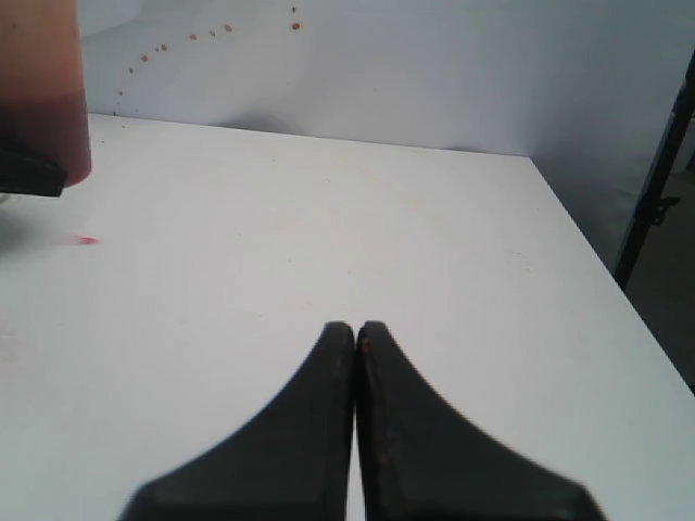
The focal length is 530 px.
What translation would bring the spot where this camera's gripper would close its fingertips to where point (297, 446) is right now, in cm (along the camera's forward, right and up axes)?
(-5.2, -0.8, 0.7)

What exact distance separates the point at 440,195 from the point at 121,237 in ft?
1.10

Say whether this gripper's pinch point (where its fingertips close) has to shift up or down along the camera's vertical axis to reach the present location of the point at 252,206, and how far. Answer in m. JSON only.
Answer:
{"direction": "up", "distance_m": 0.066}

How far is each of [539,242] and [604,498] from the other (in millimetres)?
280

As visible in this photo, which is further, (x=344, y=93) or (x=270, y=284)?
(x=344, y=93)

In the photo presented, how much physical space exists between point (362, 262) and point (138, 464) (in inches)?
9.72

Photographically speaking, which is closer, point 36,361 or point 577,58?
point 36,361

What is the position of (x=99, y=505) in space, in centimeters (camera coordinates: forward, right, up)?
(27.0, -12.4, -13.3)

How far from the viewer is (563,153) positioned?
71.8 centimetres

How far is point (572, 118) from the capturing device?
0.69 meters

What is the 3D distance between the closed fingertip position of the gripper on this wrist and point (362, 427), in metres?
0.02

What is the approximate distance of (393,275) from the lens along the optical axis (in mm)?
466

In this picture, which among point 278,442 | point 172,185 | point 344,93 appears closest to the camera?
point 278,442

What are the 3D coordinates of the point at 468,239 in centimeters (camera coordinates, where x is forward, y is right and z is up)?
(53.1, 12.0, 0.0)

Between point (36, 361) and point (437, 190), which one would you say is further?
point (437, 190)

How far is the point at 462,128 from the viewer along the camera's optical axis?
0.71 m

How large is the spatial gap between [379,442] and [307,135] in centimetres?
67.8

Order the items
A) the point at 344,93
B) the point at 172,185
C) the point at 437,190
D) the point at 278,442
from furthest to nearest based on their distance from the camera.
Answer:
the point at 344,93 → the point at 437,190 → the point at 172,185 → the point at 278,442

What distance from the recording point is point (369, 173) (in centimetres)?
63.9

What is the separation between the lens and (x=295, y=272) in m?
0.45

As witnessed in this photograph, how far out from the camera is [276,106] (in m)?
0.70

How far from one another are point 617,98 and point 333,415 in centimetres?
71.0

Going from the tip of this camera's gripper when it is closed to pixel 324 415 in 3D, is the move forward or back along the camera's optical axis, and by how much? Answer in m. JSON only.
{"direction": "back", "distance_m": 0.042}

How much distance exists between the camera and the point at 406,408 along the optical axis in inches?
3.12

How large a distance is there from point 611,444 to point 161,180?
0.47m

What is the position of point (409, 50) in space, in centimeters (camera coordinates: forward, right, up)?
(66.0, 7.7, 23.2)

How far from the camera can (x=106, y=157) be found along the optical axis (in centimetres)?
60.0
